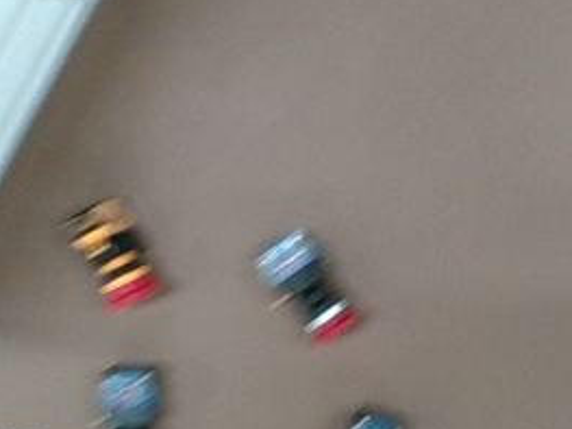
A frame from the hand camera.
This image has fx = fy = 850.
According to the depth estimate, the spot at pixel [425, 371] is 0.619 m from the camera.
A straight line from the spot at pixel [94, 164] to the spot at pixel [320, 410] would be 0.246 m long.
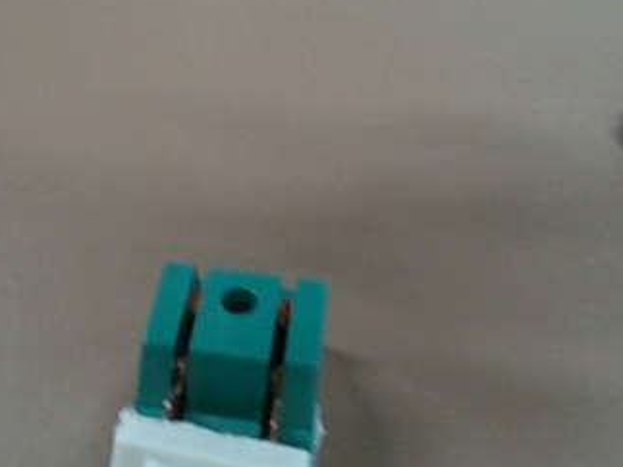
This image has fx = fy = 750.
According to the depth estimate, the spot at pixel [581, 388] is 0.224 m from the camera.
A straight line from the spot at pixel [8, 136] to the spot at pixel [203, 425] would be 0.179 m long.
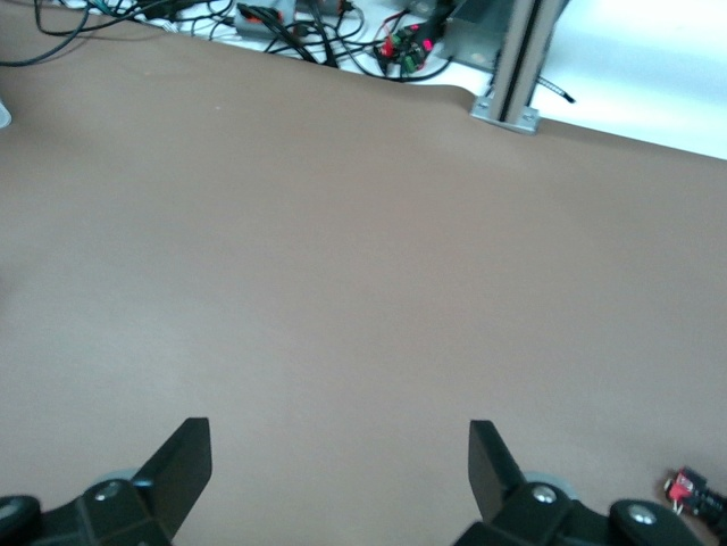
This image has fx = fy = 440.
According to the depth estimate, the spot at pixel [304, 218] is 0.484 m from the camera.
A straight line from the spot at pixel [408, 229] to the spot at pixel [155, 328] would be 0.273 m long.
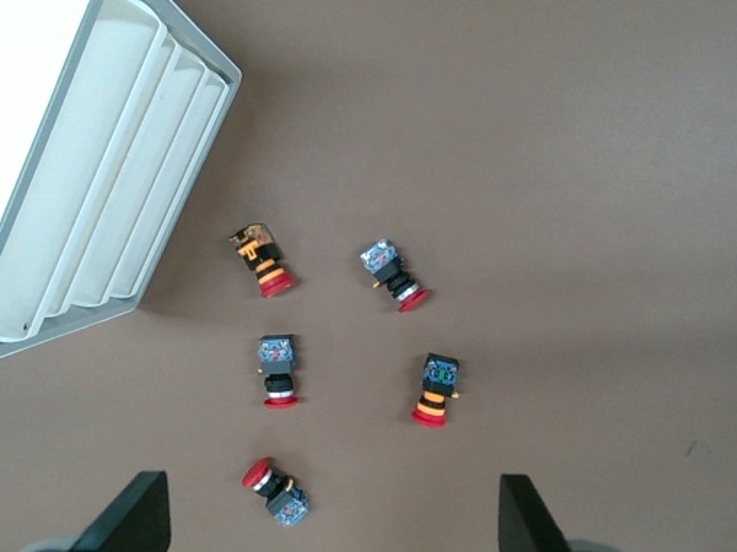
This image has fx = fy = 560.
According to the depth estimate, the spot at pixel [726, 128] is 0.594 m from the camera.
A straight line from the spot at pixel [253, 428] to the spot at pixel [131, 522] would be 0.532 m long.
